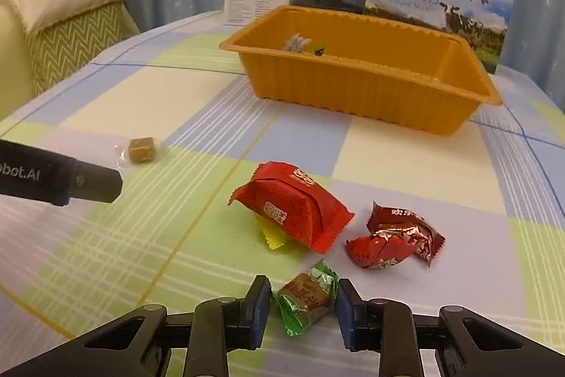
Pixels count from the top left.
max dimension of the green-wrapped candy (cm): 3
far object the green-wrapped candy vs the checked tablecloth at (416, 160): checked tablecloth
